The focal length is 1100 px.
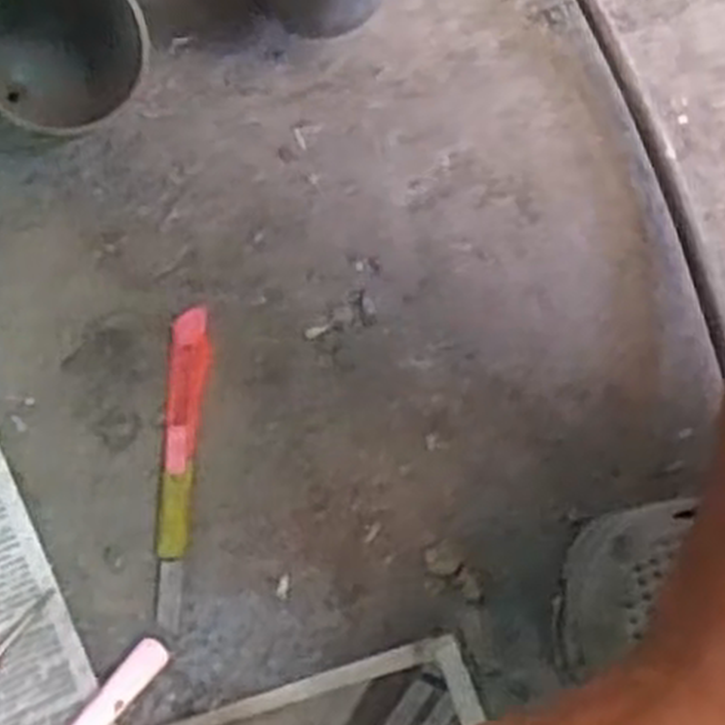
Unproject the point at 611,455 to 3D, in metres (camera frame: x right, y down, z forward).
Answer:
(0.120, 0.046, 0.551)

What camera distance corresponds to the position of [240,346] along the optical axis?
0.546 meters

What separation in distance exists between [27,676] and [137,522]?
0.271ft

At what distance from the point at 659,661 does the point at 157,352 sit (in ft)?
0.960

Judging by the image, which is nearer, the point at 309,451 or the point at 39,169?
the point at 309,451

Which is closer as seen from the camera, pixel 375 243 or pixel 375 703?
pixel 375 703

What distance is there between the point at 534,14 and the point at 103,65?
327mm

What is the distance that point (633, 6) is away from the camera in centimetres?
73.4

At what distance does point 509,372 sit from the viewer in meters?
0.565

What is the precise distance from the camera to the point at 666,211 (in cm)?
63.1

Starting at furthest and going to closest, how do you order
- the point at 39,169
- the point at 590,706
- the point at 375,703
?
the point at 39,169 → the point at 375,703 → the point at 590,706

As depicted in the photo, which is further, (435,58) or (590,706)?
(435,58)

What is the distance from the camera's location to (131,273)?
1.849ft

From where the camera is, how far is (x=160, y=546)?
1.596 ft

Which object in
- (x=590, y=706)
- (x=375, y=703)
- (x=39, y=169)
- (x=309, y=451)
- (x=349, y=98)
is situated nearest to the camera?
(x=590, y=706)

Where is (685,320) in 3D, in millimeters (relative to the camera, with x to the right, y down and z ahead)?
(168, -22, 593)

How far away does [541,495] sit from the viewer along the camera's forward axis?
1.757 ft

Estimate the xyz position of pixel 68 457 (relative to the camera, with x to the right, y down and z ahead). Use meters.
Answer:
(-0.138, 0.045, 0.507)

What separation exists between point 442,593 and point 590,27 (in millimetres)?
390

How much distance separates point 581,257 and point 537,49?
0.553 ft

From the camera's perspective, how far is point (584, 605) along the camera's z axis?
48.4 centimetres

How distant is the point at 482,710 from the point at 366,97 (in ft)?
1.169

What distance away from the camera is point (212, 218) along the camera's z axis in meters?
0.587
